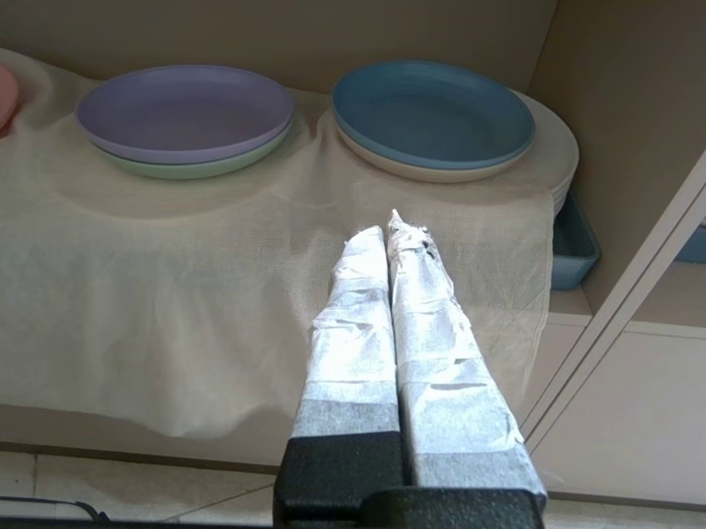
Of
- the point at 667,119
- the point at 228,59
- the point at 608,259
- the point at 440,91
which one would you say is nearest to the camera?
the point at 667,119

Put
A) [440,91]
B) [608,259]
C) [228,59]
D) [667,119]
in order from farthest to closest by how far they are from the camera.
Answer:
[228,59], [440,91], [608,259], [667,119]

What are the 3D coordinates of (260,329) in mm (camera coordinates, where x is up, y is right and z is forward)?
(-55, -79, 419)

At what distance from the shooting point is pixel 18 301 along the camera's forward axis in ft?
1.418

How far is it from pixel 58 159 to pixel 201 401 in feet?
0.854

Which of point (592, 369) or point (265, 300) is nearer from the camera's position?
point (265, 300)

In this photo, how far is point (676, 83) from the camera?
1.195 ft

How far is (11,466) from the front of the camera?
2.253ft

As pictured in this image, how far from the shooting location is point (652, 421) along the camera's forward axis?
1.849 feet

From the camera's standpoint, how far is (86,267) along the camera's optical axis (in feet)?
1.290

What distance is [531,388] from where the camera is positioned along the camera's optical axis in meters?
0.525

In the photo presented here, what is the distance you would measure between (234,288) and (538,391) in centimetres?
34.0

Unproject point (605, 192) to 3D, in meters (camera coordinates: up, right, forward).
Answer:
(0.064, 0.226, 0.444)

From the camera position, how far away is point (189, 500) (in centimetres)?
68.2

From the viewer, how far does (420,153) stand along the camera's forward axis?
0.442 meters

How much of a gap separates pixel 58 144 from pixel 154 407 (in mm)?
276

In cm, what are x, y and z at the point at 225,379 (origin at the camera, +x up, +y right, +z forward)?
(-10.8, -11.9, 46.0)

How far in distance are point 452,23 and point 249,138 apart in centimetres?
33.5

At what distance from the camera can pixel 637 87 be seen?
1.351 ft

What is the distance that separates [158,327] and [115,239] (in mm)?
91

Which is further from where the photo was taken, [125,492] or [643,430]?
[125,492]

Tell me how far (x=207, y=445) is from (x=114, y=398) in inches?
6.90

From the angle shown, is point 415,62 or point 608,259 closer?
point 608,259
